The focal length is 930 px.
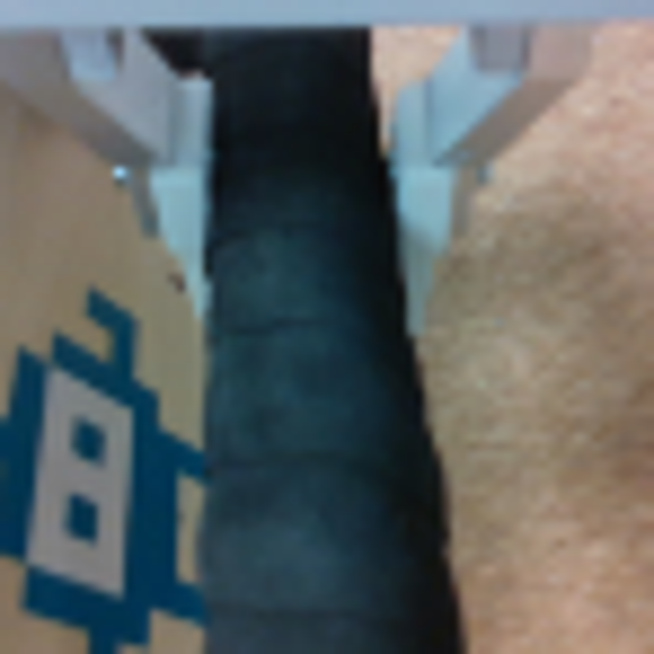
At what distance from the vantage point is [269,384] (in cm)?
13.3

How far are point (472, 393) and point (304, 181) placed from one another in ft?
0.50

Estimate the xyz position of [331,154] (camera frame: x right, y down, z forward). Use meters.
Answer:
(0.001, -0.028, 0.153)

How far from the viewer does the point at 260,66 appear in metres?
0.16

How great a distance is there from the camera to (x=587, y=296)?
0.28 m

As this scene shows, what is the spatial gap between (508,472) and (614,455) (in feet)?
0.10

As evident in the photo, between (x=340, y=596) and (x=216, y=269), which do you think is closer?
(x=340, y=596)

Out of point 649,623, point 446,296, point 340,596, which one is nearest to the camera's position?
point 340,596

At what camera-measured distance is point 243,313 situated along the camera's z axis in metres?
0.14

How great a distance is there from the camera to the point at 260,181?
0.493 ft

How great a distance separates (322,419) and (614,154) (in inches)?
8.11

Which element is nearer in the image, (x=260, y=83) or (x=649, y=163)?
(x=260, y=83)

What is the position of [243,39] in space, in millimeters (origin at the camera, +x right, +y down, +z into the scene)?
(-15, -51, 167)

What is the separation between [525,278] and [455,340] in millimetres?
30

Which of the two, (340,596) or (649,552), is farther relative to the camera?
(649,552)

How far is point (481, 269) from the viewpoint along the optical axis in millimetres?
306

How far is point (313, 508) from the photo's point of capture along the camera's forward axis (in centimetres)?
12.3

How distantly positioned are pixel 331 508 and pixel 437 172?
0.06 meters

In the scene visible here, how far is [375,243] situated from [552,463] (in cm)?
13.7

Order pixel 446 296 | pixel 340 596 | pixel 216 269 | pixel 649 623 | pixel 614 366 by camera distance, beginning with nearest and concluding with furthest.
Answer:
pixel 340 596
pixel 216 269
pixel 649 623
pixel 614 366
pixel 446 296

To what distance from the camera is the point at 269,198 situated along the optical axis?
0.486 ft

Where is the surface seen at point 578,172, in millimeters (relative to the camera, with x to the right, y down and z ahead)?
(82, -51, 303)

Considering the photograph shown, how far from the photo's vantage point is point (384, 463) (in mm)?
128
